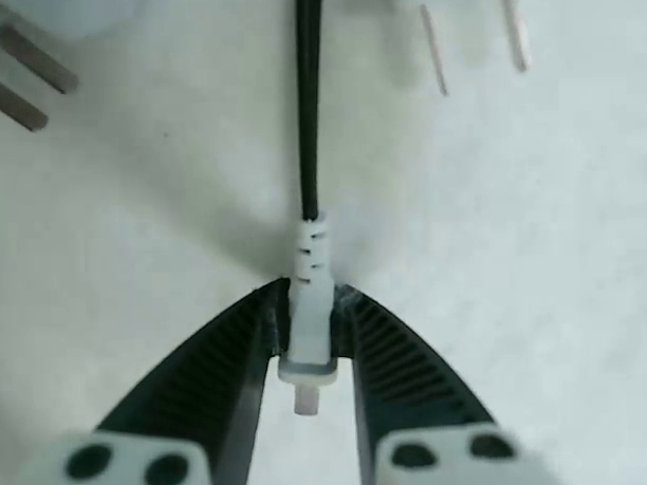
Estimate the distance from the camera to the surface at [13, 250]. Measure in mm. 133
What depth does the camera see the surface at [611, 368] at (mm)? 133
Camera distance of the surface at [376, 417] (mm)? 87
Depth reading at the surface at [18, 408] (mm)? 176
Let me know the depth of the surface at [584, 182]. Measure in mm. 103
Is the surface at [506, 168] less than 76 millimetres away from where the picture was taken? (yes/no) no
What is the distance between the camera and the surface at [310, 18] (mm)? 89
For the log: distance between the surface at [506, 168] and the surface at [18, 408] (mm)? 184
